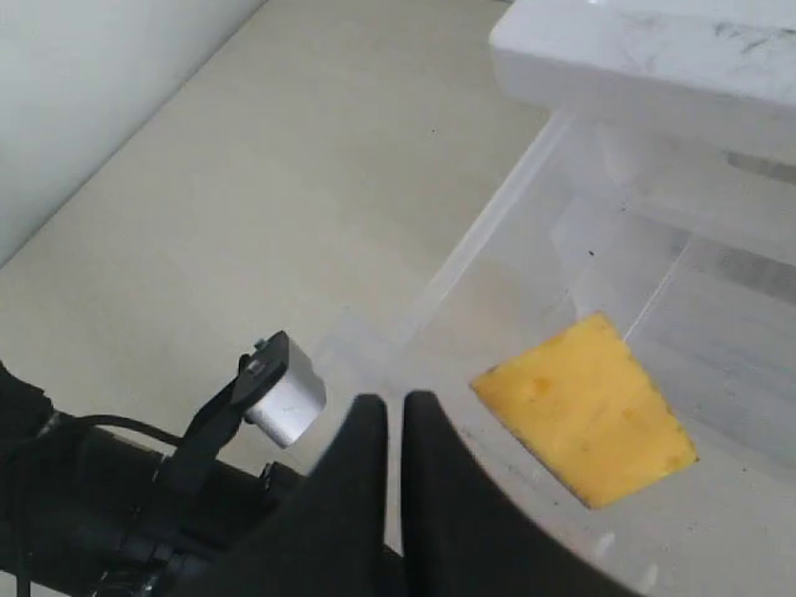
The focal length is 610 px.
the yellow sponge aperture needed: 3.4cm
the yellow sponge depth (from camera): 15.0cm
